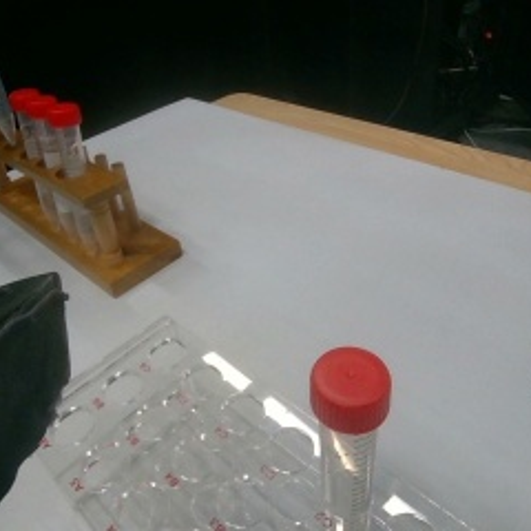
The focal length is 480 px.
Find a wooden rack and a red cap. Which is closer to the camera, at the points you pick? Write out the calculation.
Wooden rack: at (133, 248), depth ~ 38.2 cm
Red cap: at (350, 381), depth ~ 12.3 cm
Compare the depths: 12.3 < 38.2
Closer: red cap
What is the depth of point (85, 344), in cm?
32.3
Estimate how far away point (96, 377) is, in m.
0.21
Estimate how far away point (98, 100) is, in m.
1.18
